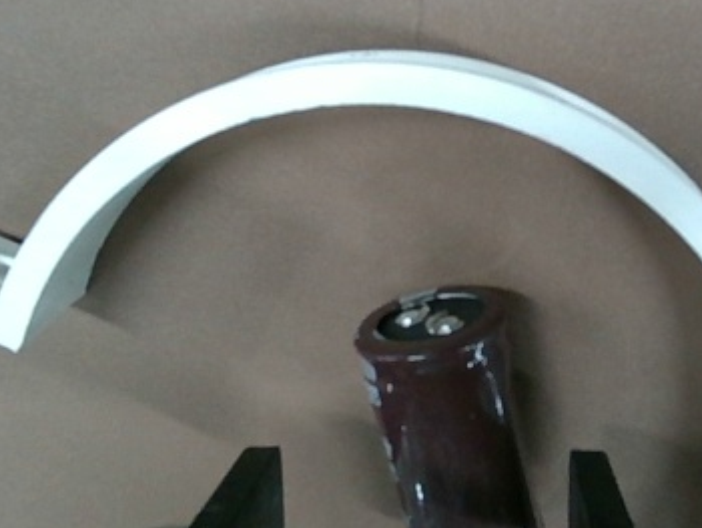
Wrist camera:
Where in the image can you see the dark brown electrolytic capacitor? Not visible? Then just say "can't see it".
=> [456, 454]
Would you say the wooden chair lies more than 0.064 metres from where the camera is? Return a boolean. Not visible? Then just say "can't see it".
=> can't see it
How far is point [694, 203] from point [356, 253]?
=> 0.071 metres
